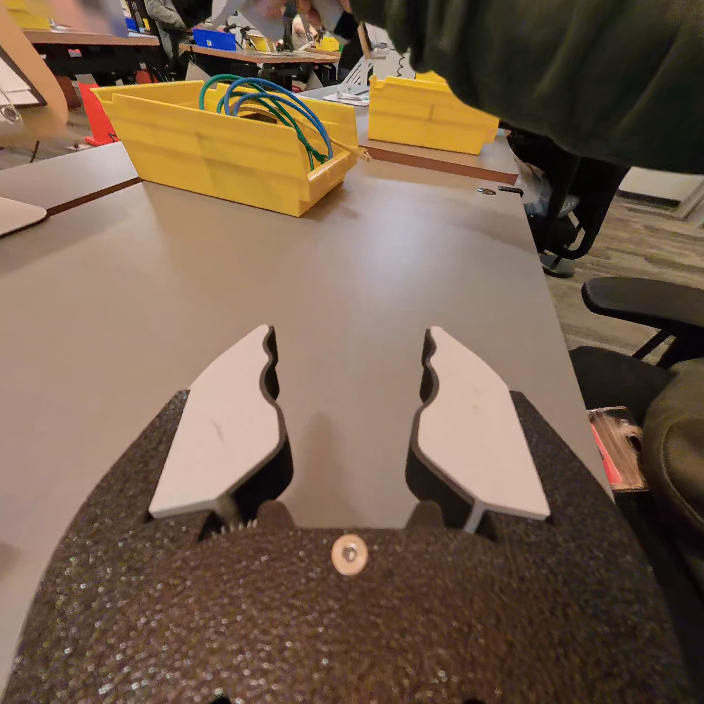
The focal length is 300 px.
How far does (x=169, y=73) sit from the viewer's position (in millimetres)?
3369

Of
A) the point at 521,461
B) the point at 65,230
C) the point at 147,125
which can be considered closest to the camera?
the point at 521,461

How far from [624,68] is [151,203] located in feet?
1.722

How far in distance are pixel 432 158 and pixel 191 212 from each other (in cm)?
50.4

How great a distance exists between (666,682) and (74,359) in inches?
11.82

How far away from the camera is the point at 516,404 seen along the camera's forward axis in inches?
3.31

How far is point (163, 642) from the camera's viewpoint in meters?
0.040

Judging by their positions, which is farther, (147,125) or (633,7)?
(147,125)

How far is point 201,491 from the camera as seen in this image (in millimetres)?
62

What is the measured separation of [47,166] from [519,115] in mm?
655

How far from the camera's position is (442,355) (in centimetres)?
10.4

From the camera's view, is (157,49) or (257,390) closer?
(257,390)

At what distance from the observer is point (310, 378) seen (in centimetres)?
22.2

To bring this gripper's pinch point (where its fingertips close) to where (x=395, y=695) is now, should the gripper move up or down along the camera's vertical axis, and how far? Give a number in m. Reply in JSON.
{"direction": "down", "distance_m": 0.053}

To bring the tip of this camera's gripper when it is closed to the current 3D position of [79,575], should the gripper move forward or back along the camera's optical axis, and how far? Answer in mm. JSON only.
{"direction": "back", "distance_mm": 93}

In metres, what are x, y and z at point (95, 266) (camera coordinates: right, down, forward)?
(-0.252, -0.084, 0.291)

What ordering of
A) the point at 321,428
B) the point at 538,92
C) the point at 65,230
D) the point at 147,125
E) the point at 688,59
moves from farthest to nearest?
the point at 147,125 > the point at 65,230 > the point at 538,92 > the point at 688,59 > the point at 321,428

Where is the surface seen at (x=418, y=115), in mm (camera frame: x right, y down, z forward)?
(146, -518, 646)

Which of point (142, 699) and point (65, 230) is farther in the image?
point (65, 230)

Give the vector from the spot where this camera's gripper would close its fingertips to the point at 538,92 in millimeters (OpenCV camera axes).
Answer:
(186, -247, 151)

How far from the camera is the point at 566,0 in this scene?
0.244m

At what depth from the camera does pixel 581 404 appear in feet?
0.743

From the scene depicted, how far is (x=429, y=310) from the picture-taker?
0.293 m

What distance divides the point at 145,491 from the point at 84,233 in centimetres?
40.3

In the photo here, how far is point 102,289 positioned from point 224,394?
0.886 ft

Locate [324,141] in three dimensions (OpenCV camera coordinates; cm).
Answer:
(-4.6, -35.2, 49.5)

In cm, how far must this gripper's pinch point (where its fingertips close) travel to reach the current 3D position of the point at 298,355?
10.3
